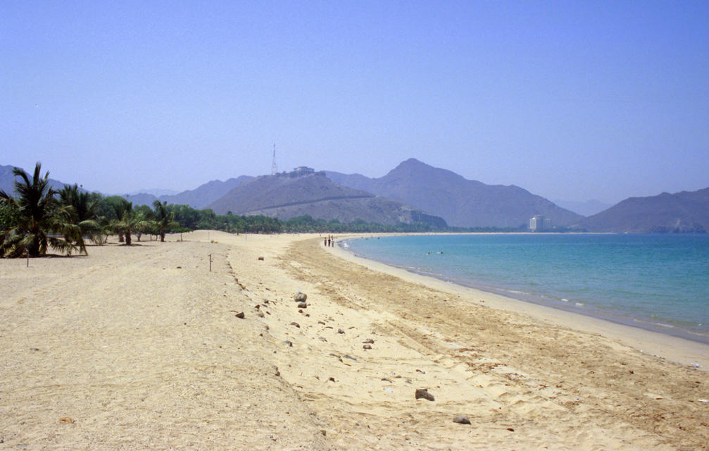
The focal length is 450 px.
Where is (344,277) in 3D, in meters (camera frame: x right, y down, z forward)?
(-0.51, 2.66, 22.91)

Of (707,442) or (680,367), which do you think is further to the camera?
(680,367)

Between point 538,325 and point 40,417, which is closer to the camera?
point 40,417

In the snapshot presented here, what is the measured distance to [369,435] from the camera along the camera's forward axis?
4.75 metres

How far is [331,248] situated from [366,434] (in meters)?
54.5

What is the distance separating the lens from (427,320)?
12.6 metres

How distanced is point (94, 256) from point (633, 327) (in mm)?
23153

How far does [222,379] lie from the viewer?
541 centimetres

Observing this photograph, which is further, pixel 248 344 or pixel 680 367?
pixel 680 367

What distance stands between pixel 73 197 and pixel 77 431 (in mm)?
33242

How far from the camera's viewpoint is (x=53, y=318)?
26.5ft

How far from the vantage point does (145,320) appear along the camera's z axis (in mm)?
8219

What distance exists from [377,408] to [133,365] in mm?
3187

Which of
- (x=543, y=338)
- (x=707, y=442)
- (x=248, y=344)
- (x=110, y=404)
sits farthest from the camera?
(x=543, y=338)

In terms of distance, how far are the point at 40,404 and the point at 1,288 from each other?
8870mm

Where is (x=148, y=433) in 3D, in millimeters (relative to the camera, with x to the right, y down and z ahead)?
(-1783, 1805, 3865)

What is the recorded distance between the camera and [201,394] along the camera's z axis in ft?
16.1

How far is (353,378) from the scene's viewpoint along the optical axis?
6785 millimetres

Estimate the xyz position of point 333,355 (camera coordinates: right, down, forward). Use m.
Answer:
(-0.37, 2.28, 7.81)

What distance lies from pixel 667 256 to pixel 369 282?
52.7 metres

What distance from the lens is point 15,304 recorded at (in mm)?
9148

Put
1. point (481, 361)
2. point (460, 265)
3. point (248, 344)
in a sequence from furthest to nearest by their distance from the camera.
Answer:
1. point (460, 265)
2. point (481, 361)
3. point (248, 344)

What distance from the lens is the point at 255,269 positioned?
845 inches
